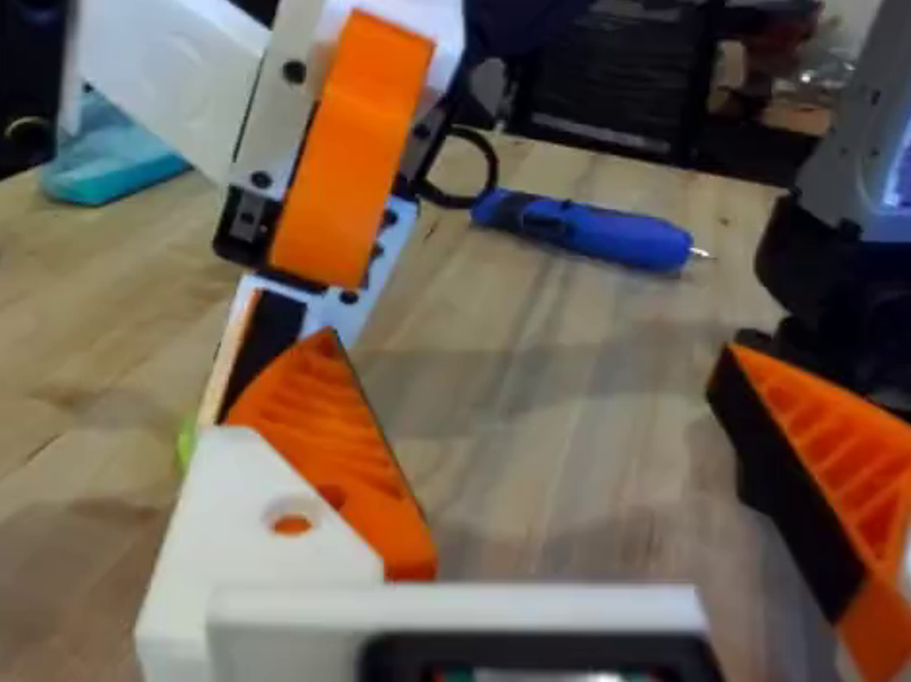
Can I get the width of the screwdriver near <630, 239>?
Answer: 4.2 cm.
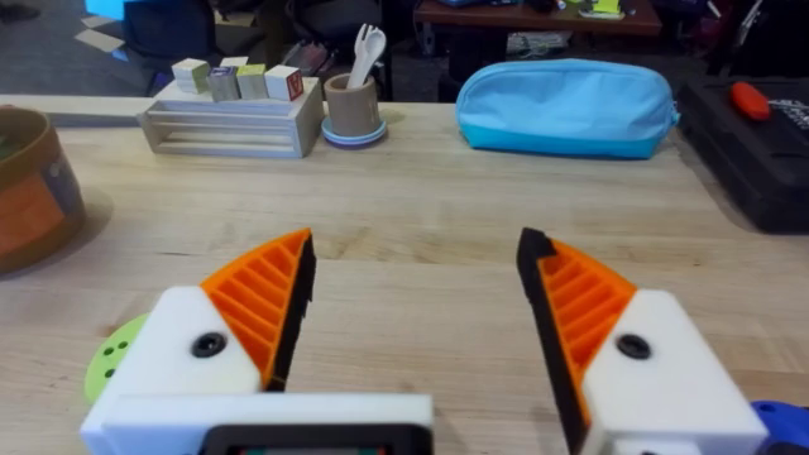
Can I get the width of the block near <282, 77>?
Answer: 3.9 cm.
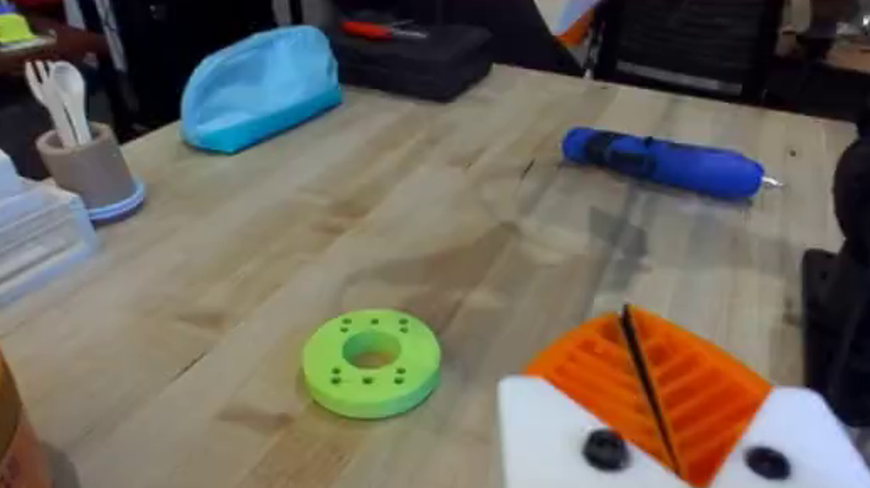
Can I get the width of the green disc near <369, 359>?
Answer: 8.4 cm.
